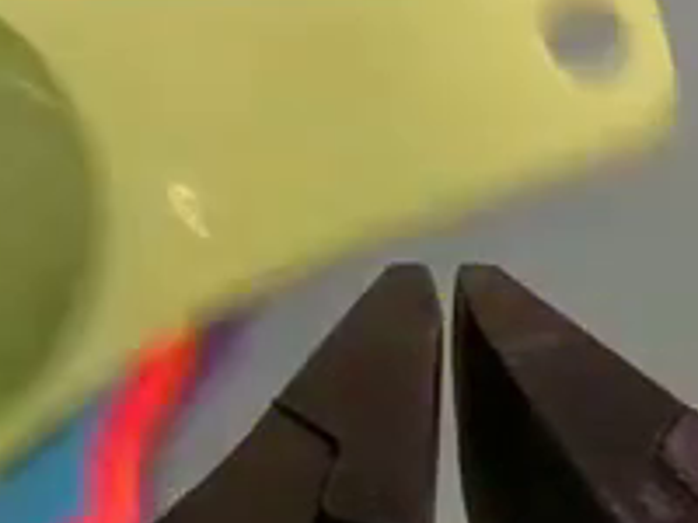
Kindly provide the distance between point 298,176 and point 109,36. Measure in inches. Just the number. 1.1
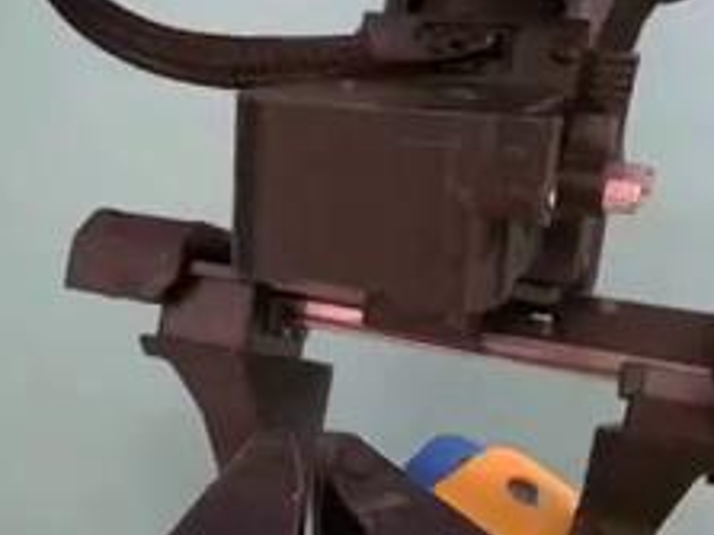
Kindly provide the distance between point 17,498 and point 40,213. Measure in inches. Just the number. 4.7
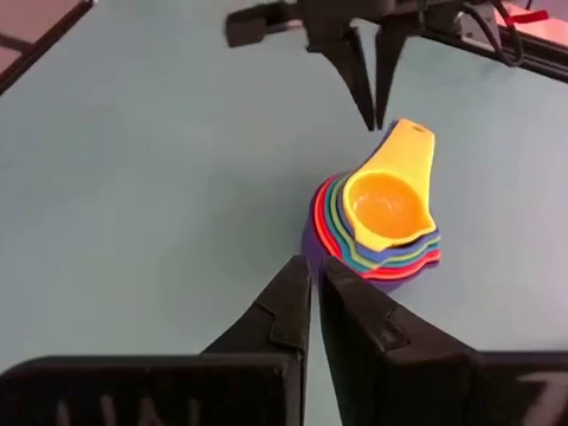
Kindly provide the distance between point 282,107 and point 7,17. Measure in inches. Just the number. 60.9
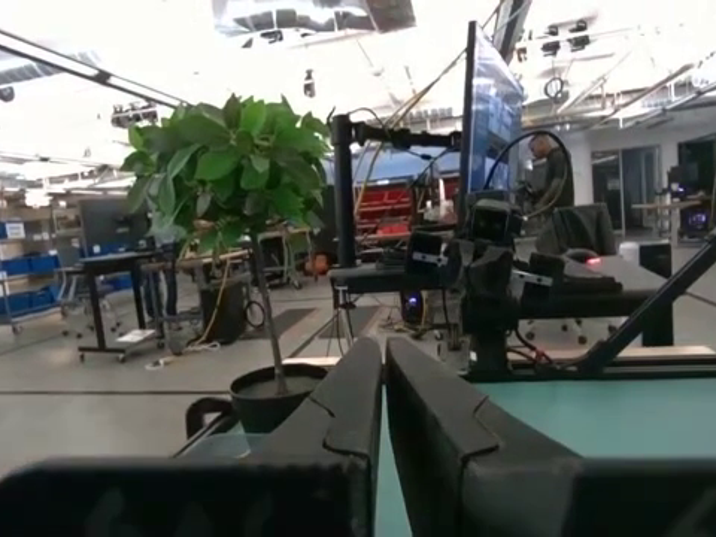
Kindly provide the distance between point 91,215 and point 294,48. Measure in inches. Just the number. 90.3
